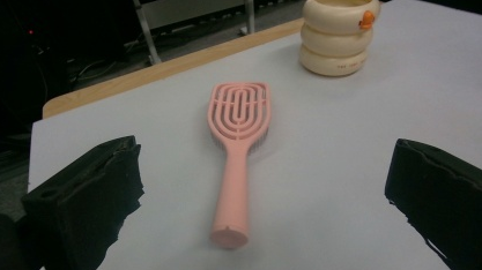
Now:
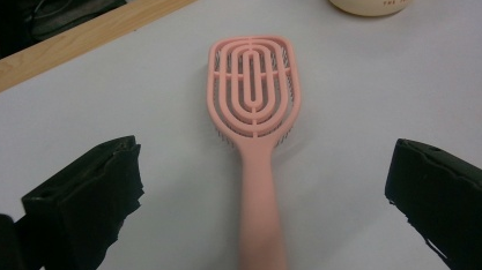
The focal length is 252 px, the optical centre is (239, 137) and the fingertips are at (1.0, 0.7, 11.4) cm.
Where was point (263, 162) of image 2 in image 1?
[240, 154]
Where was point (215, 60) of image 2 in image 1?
[216, 93]
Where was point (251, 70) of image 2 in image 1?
[240, 101]
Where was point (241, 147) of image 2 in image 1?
[227, 145]
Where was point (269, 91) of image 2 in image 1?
[250, 112]
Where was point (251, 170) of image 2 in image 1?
[232, 158]
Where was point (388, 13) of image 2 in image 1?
[344, 74]
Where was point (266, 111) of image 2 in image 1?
[247, 124]
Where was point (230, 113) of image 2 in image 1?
[222, 125]
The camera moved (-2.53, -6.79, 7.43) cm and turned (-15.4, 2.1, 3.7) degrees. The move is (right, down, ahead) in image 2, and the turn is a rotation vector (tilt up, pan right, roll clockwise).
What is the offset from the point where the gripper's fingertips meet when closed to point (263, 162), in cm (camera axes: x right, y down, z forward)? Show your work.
In image 1: (240, 154)
Lens distortion: small
Corrected for the turn = (240, 154) rotated by (15.4, -2.1, -3.7) degrees = (230, 86)
Parallax in y = 86 - 162 = -76 px
Pixels from centre = 86 - 137 = -51 px
Depth = (focal length * move down - pixels from centre * move ahead) / parallax = (252 * (-6.79) - (-51) * 7.43) / (-76) = (-1711.08 - (-378.93)) / (-76) = -1332.15 / (-76) = 17.5 cm
Right of the camera = (x - centre x) * depth / focal length = (263 - 239) * 17.5 / 252 = 1.7 cm
Down from the camera = (y - centre y) * depth / focal length = (162 - 137) * 17.5 / 252 = 1.7 cm
From the fingertips = (right, down, depth) - fingertips = (1.7, 1.7, 17.5) - (1.0, 0.7, 11.4) = (0.7, 1.0, 6.1) cm
Would the fingertips close on that exact spot? no
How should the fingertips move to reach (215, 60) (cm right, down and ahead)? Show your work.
In image 1: (216, 93)
Lens distortion: small
Corrected for the turn = (216, 93) rotated by (15.4, -2.1, -3.7) degrees = (199, 20)
Parallax in y = 20 - 60 = -40 px
Pixels from centre = 20 - 137 = -117 px
Depth = (focal length * move down - pixels from centre * move ahead) / parallax = (252 * (-6.79) - (-117) * 7.43) / (-40) = (-1711.08 - (-869.31)) / (-40) = -841.77 / (-40) = 21.0 cm
Right of the camera = (x - centre x) * depth / focal length = (215 - 239) * 21.0 / 252 = -2.0 cm
Down from the camera = (y - centre y) * depth / focal length = (60 - 137) * 21.0 / 252 = -6.4 cm
From the fingertips = (right, down, depth) - fingertips = (-2.0, -6.4, 21.0) - (1.0, 0.7, 11.4) = (-3.0, -7.1, 9.6) cm
Would the fingertips close on that exact spot? no
